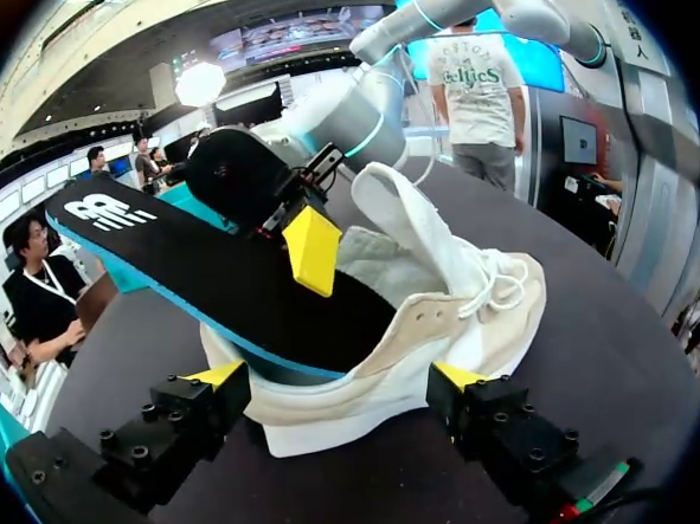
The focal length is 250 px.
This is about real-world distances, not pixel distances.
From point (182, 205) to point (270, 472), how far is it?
0.384 metres

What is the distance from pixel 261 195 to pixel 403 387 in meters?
0.161

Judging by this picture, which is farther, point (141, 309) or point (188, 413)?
point (141, 309)

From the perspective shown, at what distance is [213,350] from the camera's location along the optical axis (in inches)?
4.55

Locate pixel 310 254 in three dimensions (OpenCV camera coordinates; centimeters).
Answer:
(-1.8, -0.3, 11.4)

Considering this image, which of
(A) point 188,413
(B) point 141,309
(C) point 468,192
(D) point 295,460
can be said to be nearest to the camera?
(A) point 188,413

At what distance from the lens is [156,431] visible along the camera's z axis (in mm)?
40

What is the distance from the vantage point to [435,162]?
0.827 metres

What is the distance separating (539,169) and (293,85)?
607.2 cm

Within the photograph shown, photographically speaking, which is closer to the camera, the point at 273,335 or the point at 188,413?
the point at 188,413

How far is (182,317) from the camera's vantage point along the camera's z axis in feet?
0.983

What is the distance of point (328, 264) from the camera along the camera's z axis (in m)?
0.118

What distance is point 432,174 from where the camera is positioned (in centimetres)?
69.6

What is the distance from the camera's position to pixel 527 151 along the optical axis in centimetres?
135.0

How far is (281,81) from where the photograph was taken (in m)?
4.960

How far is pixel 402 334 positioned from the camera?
11.3 cm

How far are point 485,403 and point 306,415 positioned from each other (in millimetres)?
99

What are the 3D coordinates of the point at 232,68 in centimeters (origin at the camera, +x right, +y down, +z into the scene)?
(-279.2, -481.8, 426.1)

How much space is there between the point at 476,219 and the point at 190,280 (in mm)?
451

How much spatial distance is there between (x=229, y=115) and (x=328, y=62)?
2833 mm

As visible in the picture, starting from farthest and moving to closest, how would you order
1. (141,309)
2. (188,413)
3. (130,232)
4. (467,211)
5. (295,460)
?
(467,211)
(141,309)
(295,460)
(130,232)
(188,413)

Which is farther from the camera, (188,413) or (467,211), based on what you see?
(467,211)

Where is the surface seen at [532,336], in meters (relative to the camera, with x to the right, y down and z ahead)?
(0.146, 0.057, 0.154)
